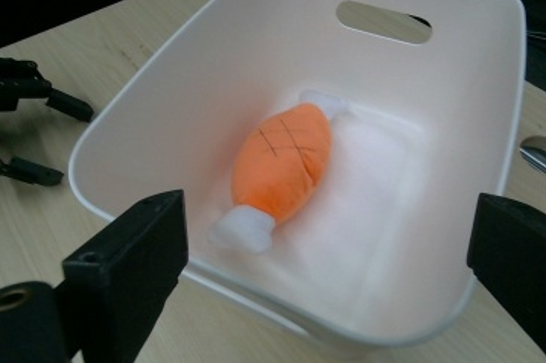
### To hold on to the part of the bin at (x=460, y=105) with a single half-width crop, which side should I cut away, left or right?
left

### Say someone nudges the bin at (x=460, y=105) straight toward the middle of the picture. Would it slide left or right?
left

